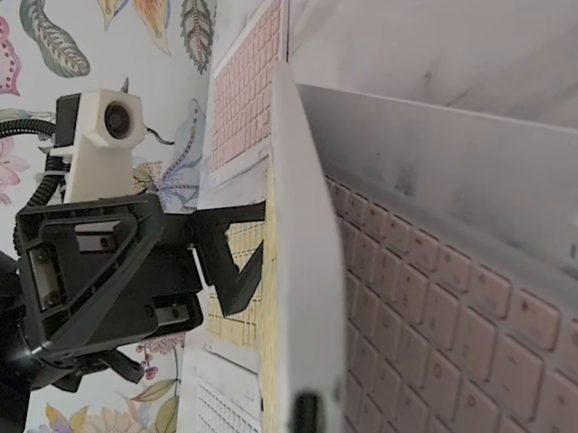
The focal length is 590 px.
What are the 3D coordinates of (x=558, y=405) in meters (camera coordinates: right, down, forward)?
(0.056, 0.036, 0.121)

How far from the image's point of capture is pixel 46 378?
14.16 inches

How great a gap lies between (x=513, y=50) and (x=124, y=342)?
0.224 m

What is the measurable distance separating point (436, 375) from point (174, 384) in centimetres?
75.0

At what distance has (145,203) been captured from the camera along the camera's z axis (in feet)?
0.830

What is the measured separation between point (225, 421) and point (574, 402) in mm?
445

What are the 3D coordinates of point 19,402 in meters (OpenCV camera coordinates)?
(-0.169, 0.108, 0.370)

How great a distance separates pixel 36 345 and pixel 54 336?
0.011 meters

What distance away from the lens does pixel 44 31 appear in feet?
2.302

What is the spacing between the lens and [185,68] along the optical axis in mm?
758

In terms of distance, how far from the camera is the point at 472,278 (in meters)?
0.149

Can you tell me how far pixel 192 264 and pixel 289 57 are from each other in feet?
0.518

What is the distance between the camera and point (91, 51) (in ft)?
2.370

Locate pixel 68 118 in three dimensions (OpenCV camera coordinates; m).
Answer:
(-0.129, -0.054, 0.344)

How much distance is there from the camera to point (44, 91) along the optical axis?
71.8 centimetres

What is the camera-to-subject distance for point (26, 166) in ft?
2.410

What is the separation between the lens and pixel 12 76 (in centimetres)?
70.3
